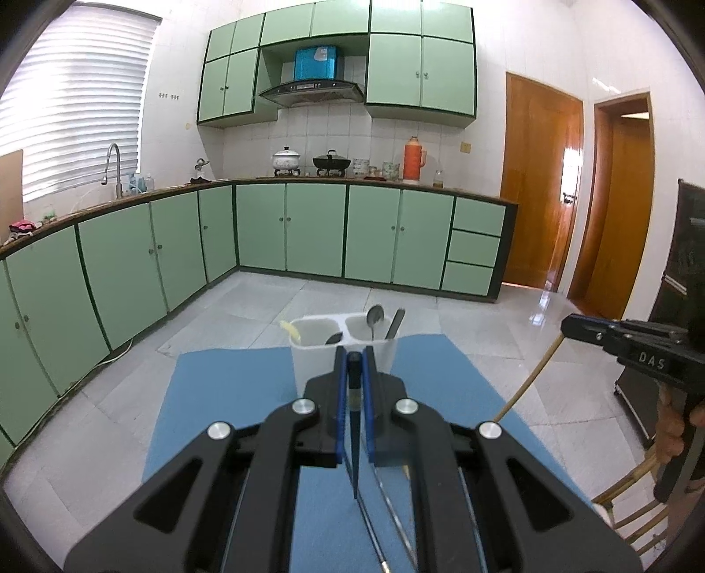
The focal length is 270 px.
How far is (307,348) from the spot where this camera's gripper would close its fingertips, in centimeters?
21.8

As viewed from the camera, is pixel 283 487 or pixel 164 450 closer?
pixel 283 487

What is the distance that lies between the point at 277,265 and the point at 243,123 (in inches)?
59.31

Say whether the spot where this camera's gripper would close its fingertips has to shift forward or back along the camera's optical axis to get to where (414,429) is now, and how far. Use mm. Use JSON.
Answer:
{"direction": "back", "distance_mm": 62}

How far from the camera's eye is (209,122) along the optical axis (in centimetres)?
187.4

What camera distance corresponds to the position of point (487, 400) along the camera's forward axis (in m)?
0.407

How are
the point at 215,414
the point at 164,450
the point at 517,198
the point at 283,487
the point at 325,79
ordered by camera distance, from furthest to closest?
the point at 517,198 > the point at 325,79 > the point at 215,414 > the point at 164,450 > the point at 283,487

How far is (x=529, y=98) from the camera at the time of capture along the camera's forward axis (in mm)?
1587

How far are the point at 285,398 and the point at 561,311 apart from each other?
2.378 metres

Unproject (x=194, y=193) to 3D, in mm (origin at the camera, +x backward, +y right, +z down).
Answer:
(-1498, -1061, -641)

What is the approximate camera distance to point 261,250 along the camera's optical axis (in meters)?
2.111

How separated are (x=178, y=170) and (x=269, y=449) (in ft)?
8.285

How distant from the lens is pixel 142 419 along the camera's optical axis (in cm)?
74.8

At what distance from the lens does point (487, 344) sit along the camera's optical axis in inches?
56.31

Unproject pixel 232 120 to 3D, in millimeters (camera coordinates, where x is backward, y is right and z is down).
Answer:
(-1965, -1127, -1564)

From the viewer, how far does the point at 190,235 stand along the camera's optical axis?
1532mm

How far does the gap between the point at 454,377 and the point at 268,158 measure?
255.2 centimetres

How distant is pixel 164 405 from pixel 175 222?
1.430 meters

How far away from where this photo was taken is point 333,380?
0.096 metres

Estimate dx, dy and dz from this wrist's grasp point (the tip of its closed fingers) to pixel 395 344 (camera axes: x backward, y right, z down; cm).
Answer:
(-24.7, 5.8, 4.3)

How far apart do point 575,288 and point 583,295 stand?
0.144 meters

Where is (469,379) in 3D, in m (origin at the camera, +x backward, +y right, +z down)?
(-0.458, 0.217, 0.168)

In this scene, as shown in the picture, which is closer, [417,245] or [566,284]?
[417,245]

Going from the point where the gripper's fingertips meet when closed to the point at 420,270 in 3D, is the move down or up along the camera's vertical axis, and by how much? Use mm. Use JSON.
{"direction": "up", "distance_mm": 176}

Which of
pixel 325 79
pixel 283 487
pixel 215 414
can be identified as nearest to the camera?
pixel 283 487

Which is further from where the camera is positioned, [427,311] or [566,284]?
[566,284]

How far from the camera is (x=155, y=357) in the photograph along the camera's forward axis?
110.0 centimetres
